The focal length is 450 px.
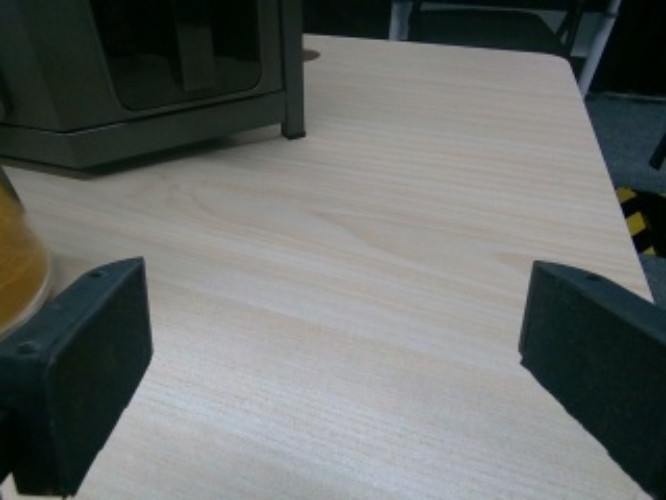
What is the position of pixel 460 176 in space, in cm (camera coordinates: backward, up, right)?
(-19.0, 3.0, 5.2)

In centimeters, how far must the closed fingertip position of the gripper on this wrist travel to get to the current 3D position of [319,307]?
1.6

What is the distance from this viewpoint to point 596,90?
1816 mm

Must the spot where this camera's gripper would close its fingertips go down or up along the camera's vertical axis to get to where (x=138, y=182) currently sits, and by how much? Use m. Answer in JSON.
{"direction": "up", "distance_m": 0.034}

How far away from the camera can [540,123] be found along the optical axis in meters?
0.238

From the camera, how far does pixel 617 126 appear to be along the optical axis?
1538 mm

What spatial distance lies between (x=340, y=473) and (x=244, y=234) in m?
0.085

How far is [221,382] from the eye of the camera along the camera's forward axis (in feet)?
0.342

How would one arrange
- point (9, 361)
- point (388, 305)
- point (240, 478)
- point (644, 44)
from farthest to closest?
point (644, 44), point (388, 305), point (240, 478), point (9, 361)

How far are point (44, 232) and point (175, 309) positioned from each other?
0.217 ft

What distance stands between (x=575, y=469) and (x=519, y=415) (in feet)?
0.045

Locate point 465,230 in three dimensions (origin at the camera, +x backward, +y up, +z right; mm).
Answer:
(-159, 7, 45)

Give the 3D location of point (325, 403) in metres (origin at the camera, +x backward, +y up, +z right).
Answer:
(-0.102, -0.034, -0.002)

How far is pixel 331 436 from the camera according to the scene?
9.6cm

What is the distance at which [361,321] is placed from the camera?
0.402 ft

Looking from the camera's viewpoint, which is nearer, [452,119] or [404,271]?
[404,271]

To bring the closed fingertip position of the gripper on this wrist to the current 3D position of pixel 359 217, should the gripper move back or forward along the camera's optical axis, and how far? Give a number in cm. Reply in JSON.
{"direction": "forward", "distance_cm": 5.0}

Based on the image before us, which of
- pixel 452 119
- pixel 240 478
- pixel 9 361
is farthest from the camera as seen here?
pixel 452 119

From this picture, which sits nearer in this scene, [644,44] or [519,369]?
[519,369]

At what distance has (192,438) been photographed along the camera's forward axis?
0.093 meters

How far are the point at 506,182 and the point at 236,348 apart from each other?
0.131 metres

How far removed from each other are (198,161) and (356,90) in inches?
4.85

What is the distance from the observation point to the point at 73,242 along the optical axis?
0.473 ft

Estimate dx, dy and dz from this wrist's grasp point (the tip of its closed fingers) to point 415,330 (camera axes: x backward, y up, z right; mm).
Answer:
(-9, -15, 23)

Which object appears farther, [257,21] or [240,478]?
[257,21]

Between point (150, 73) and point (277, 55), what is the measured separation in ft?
0.171

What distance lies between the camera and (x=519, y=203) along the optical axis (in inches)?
6.90
